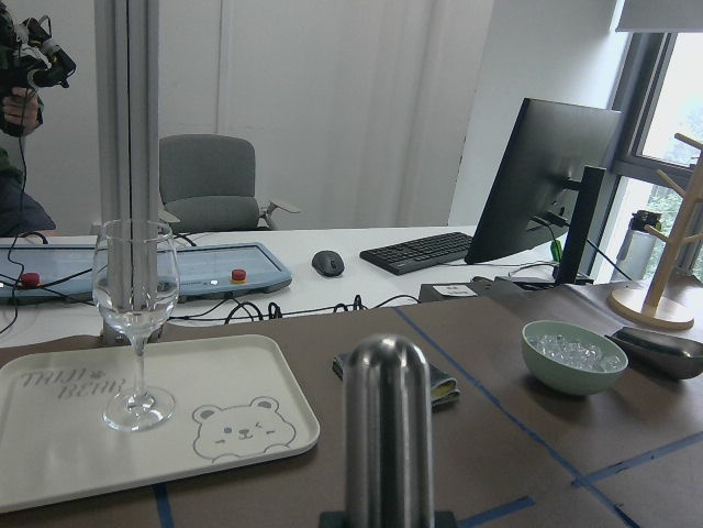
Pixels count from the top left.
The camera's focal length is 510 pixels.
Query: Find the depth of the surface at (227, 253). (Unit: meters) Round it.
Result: 1.20 m
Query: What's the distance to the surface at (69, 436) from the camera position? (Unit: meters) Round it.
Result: 0.49 m
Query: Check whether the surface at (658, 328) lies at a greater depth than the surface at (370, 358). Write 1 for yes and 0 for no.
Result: 1
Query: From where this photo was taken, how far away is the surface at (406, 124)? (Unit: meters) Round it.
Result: 2.65 m
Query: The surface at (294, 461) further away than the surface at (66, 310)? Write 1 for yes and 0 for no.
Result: 0
